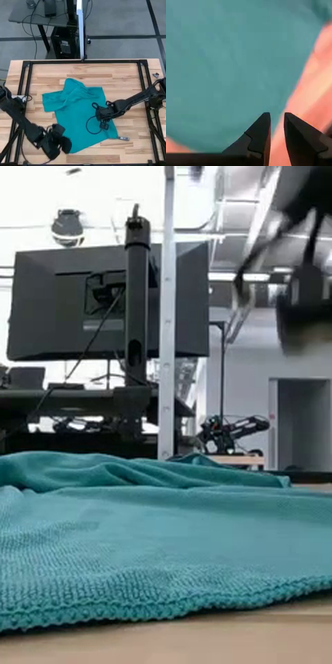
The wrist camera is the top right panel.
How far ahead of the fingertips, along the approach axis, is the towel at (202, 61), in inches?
4.5
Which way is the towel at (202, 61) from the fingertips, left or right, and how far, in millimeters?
left by 89
